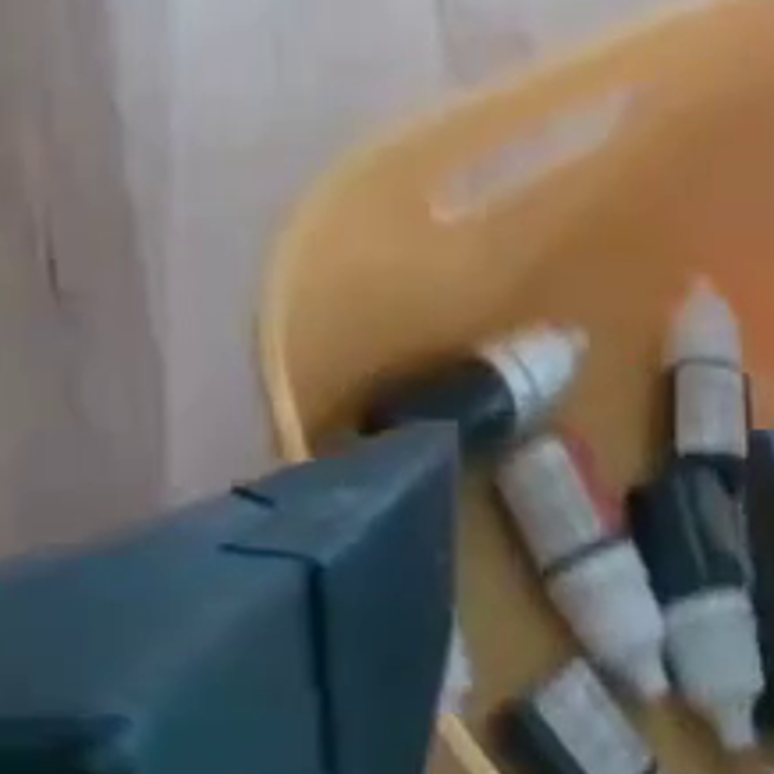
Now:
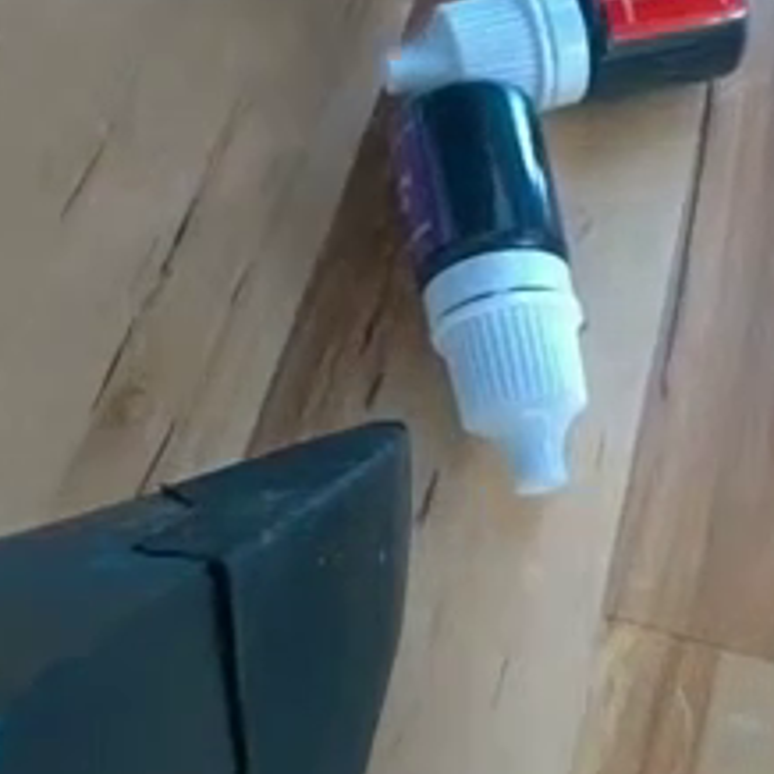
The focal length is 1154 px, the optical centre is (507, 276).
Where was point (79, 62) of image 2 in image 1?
out of view
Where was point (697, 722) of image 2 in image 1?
out of view
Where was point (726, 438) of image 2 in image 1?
out of view
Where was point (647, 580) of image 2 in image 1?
out of view
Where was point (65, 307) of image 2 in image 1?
out of view
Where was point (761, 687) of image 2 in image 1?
out of view
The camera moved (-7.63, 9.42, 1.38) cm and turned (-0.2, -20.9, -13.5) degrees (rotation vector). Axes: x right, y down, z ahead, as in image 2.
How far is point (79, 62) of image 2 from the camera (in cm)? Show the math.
Match in image 1: out of view, so can't triangulate
Depth ≈ 15.3 cm
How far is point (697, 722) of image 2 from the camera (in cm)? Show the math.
Match in image 1: out of view, so can't triangulate
Depth ≈ 12.6 cm
